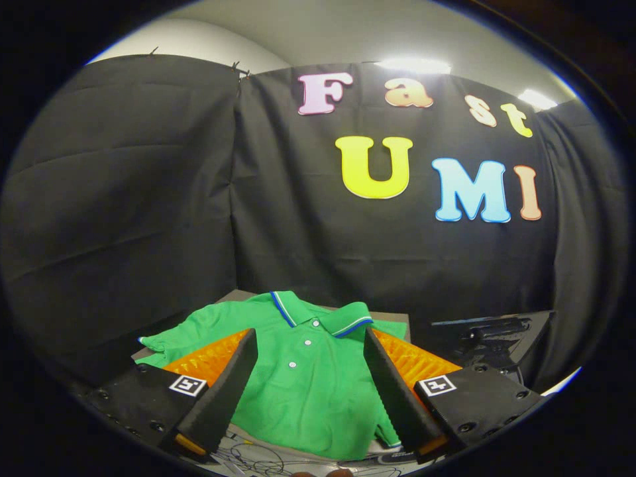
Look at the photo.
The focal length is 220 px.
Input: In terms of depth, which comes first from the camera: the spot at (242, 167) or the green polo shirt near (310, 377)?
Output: the green polo shirt near (310, 377)
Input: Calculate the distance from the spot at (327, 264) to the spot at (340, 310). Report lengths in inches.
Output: 24.2 in
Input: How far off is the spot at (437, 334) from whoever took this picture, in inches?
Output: 12.2 in
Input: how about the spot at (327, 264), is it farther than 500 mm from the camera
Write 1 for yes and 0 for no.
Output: 1
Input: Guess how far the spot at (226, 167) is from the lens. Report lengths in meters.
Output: 0.816 m
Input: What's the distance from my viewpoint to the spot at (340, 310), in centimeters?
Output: 30.1 cm
